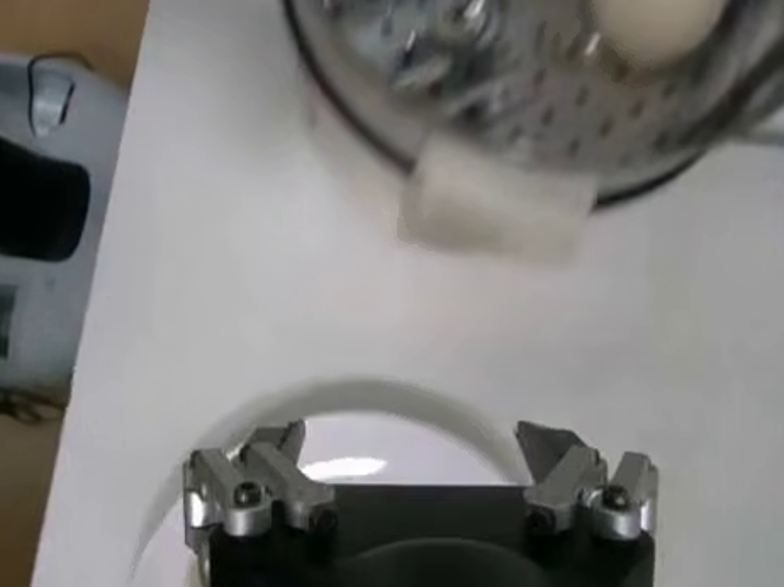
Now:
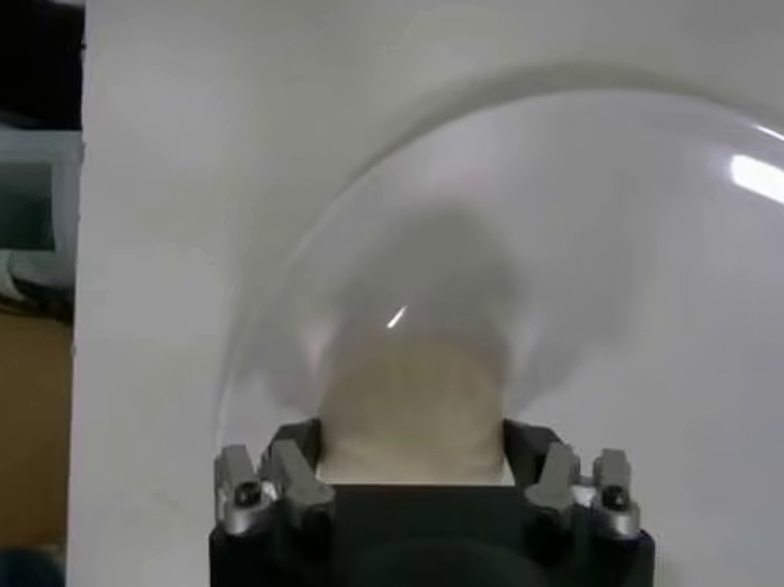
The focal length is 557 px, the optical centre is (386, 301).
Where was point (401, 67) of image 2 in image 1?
[274, 363]
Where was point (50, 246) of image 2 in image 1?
[1, 350]
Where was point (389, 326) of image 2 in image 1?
hidden
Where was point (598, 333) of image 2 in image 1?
hidden
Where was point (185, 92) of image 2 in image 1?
[143, 362]
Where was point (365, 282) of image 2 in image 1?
hidden
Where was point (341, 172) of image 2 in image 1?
[231, 422]
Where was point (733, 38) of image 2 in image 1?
[464, 368]
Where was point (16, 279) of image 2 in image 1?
out of view
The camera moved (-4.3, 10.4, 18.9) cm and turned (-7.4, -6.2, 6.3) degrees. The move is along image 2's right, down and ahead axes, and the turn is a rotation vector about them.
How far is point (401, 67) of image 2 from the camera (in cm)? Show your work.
In image 1: (274, 363)
Lens distortion: small
With the camera's turn undone = (274, 363) rotated by (7.4, 6.2, -6.3) degrees = (340, 299)
Shift in y = 299 - 67 = 232 px
Pixels from centre = 299 - 301 = -2 px
Depth = (focal length × move down - pixels from centre × move ahead) / shift = (557 × 10.4 - (-2) × 18.9) / 232 = (5792.8 - (-37.8)) / 232 = 5830.6 / 232 = 25.1 cm
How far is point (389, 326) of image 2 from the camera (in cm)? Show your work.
In image 1: hidden, so can't triangulate
Estimated depth ≈ 24.2 cm
